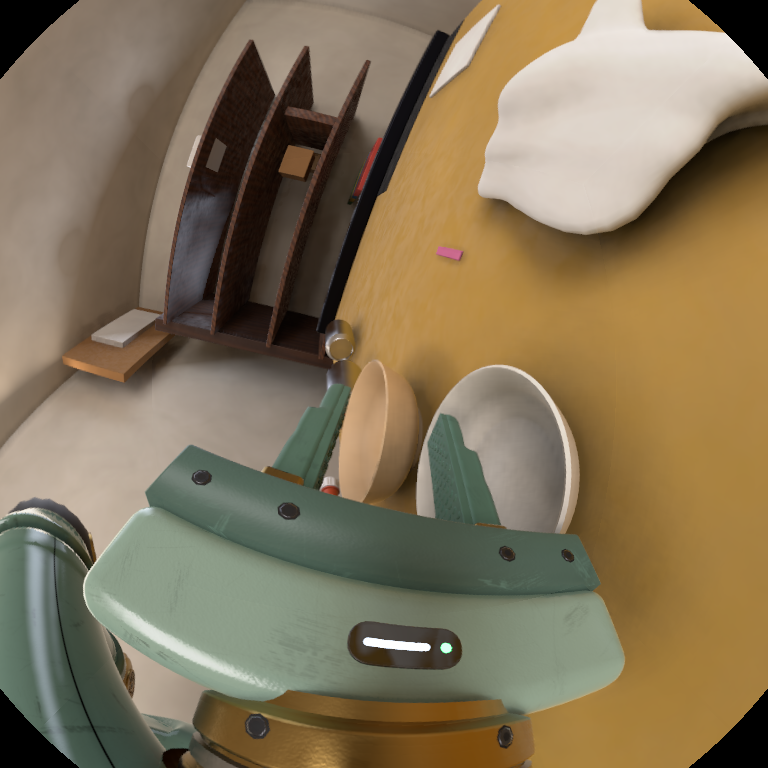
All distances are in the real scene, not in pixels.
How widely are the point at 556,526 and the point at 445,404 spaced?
9.8 cm

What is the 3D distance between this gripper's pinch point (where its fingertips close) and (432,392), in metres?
0.101

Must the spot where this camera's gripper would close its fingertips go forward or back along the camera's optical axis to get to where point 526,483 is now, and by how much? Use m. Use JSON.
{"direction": "back", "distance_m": 0.030}

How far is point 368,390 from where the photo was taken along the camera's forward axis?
0.313m

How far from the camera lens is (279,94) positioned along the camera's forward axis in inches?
35.80

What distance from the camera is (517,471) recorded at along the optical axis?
12.9cm

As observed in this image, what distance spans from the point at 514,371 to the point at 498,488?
6.4 cm

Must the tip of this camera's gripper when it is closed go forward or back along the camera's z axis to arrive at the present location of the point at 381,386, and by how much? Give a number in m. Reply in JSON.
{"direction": "forward", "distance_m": 0.153}

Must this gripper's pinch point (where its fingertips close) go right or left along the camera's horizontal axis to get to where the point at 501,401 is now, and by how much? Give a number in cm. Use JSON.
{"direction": "right", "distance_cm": 5.8}

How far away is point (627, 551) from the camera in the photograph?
2.71 inches

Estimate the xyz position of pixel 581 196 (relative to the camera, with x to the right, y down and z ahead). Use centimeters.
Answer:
(8.6, -8.1, 9.0)

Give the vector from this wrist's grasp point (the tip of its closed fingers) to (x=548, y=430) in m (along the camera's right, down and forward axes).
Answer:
(0.069, 0.004, -0.036)

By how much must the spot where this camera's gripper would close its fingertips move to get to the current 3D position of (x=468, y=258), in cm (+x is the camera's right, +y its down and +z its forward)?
(6.9, -12.4, 7.8)

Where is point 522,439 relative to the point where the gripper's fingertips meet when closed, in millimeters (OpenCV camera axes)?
(64, 10, -20)

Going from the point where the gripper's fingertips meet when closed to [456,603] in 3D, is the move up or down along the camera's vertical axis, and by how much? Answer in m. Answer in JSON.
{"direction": "down", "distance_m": 0.024}

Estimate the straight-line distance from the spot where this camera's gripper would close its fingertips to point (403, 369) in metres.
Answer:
0.171

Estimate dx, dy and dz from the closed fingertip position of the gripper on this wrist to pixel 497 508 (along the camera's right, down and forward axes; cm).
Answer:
(5.4, 4.7, -1.7)

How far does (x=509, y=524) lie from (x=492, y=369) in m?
0.076

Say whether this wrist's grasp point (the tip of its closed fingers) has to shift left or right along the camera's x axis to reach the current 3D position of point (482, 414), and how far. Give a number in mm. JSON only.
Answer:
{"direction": "right", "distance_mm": 52}

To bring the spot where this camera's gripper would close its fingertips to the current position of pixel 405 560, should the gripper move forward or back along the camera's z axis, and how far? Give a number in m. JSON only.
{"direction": "back", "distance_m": 0.101}
